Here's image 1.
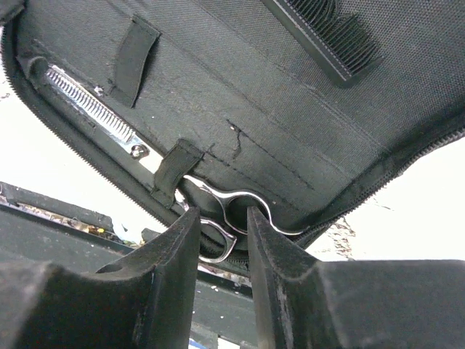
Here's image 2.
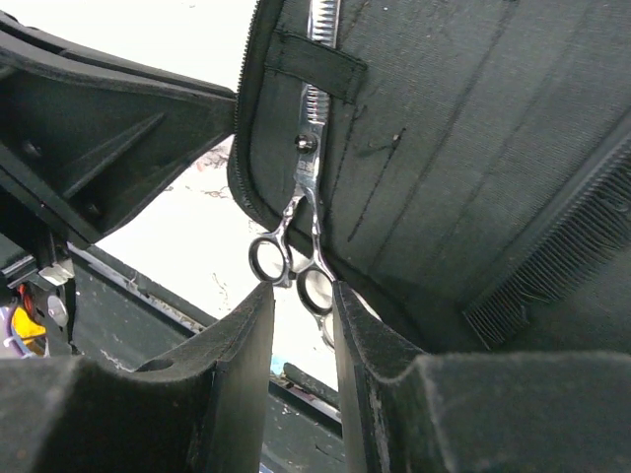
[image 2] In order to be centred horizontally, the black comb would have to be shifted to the left.
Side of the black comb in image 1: right.
